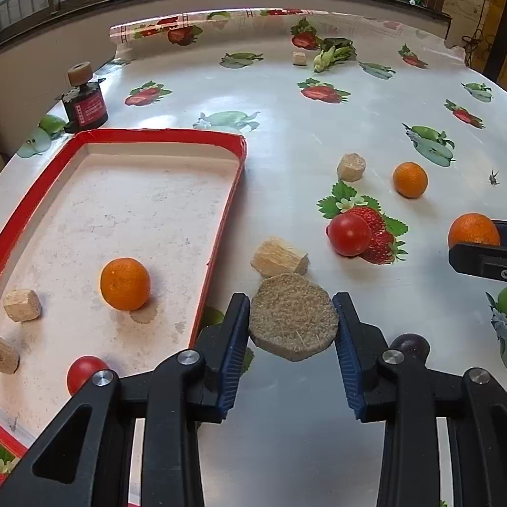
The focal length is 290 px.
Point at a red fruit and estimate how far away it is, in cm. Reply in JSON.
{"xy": [305, 40], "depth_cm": 54.9}
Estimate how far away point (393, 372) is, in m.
0.07
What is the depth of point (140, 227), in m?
0.22
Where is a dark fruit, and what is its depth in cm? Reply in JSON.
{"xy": [411, 344], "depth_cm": 15.8}
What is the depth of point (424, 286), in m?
0.21
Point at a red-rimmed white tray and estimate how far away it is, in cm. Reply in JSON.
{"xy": [146, 195], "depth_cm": 24.4}
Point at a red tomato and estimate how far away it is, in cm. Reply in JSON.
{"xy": [347, 232], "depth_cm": 20.8}
